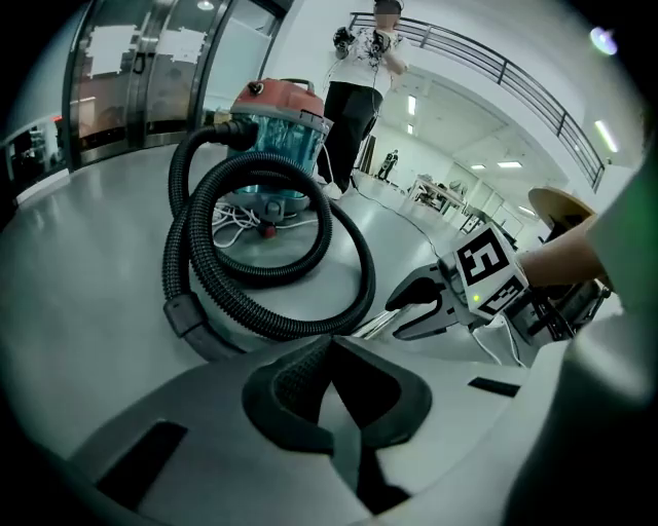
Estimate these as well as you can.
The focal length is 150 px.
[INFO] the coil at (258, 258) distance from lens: 38cm
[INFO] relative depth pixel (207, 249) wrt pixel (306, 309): -17cm
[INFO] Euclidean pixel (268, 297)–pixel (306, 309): 9cm
